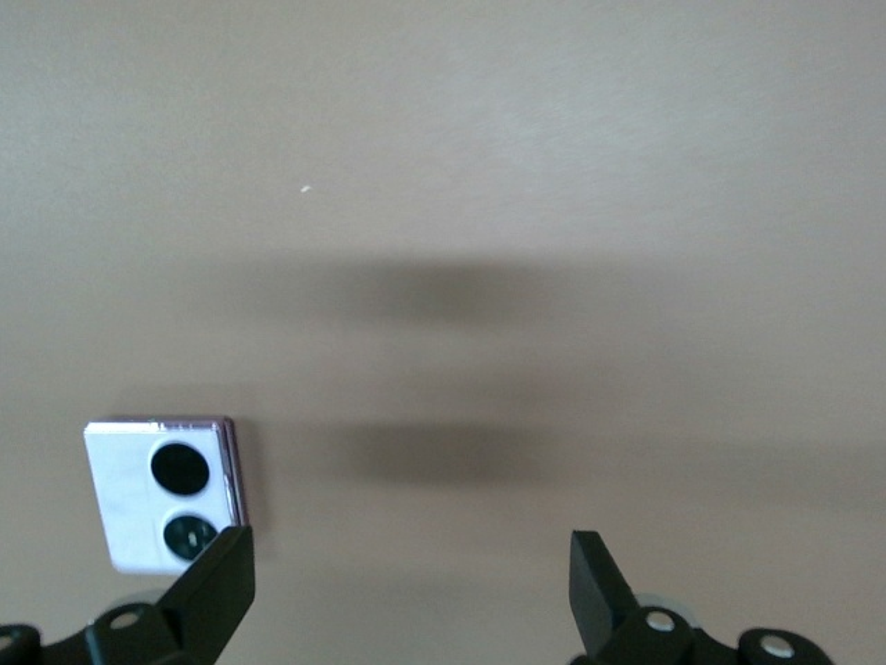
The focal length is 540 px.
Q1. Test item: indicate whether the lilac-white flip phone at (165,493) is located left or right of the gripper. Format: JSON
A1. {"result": "left"}

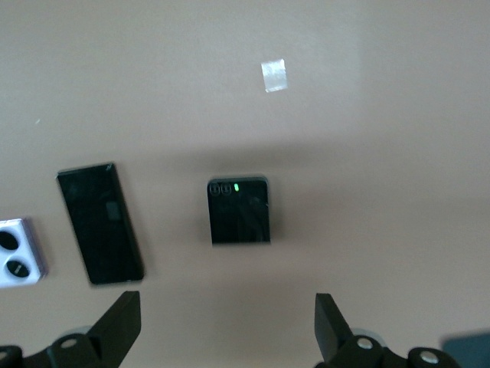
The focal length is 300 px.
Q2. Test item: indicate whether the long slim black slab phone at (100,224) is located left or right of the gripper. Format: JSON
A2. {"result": "left"}

